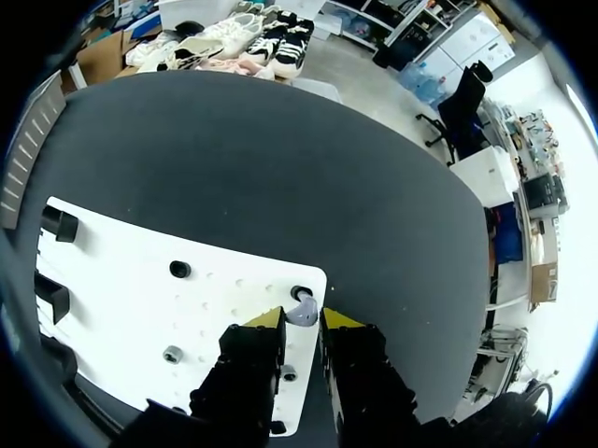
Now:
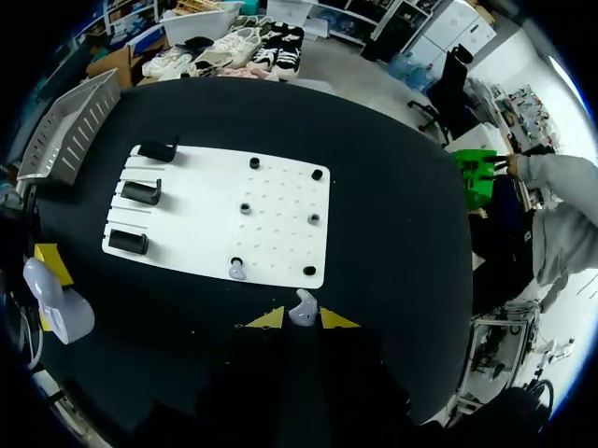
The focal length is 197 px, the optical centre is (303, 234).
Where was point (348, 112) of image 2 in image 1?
[368, 139]
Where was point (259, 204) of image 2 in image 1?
[194, 346]
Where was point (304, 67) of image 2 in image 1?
[308, 66]
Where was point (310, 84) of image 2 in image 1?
[312, 86]
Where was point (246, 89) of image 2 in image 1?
[201, 89]
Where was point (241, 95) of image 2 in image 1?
[189, 101]
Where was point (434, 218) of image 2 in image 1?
[458, 306]
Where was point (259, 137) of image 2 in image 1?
[198, 194]
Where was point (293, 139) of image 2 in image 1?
[265, 198]
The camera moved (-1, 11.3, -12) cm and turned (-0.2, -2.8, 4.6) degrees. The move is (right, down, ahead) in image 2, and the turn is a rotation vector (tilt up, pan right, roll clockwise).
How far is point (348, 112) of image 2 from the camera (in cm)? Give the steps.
In image 1: (368, 139)
Lens distortion: too large to triangulate
Estimated depth ≈ 30.8 cm
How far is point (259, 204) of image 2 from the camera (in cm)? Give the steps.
In image 1: (194, 346)
Lens distortion: too large to triangulate
Estimated depth ≈ 22.4 cm
